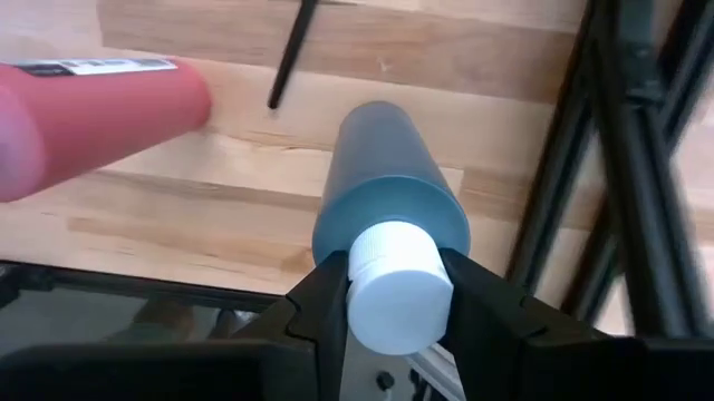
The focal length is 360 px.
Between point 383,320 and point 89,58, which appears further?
point 89,58

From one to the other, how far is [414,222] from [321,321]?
0.051 metres

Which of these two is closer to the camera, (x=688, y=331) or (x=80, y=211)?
(x=688, y=331)

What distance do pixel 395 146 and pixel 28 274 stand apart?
349 mm

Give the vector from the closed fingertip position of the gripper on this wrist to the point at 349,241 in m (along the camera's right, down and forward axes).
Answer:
(-0.015, -0.006, 0.001)

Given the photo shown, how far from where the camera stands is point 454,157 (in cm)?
25.8

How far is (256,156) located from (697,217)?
1.088 ft

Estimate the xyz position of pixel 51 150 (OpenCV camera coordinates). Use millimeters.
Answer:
(-113, -18, 129)

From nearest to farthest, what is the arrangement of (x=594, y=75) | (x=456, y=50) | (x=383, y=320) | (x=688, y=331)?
(x=383, y=320) < (x=688, y=331) < (x=594, y=75) < (x=456, y=50)

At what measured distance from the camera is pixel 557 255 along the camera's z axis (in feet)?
0.922

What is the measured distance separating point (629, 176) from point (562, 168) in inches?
3.24

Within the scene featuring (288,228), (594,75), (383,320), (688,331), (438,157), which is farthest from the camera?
(288,228)

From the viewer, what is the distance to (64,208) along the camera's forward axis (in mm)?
288

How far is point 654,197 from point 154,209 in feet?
1.050

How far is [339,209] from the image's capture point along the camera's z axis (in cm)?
10.9

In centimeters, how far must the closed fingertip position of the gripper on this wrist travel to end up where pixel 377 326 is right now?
2.5

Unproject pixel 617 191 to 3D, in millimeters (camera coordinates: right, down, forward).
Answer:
(120, -5, 170)

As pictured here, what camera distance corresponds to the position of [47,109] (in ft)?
0.420

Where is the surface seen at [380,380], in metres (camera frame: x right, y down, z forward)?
(0.067, 0.701, 1.407)

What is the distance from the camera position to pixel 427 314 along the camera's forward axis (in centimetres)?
8.9

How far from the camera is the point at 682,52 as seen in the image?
21.5 cm

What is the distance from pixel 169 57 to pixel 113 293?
20.9 centimetres

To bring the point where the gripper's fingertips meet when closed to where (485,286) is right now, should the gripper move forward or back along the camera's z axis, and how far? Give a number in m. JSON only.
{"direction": "back", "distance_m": 0.031}

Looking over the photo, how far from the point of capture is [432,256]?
92mm

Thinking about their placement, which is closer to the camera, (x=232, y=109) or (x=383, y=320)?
(x=383, y=320)

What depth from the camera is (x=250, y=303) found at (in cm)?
30.9

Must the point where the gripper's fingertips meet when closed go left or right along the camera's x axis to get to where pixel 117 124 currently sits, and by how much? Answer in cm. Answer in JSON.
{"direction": "left", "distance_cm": 12.1}
